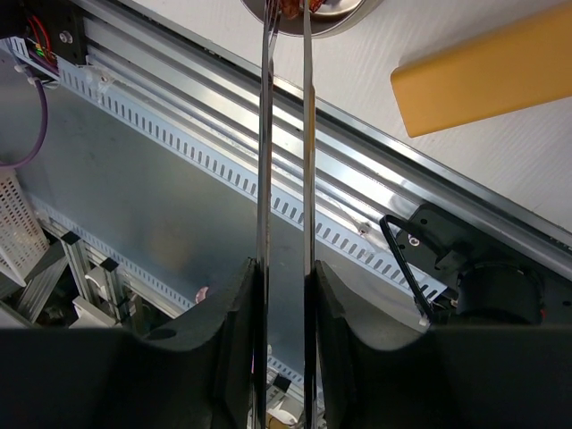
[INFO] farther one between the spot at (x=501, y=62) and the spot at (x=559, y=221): The spot at (x=559, y=221)
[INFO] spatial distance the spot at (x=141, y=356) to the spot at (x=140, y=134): 465 mm
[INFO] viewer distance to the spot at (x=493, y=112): 230 mm
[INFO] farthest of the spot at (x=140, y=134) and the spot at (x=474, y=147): The spot at (x=140, y=134)
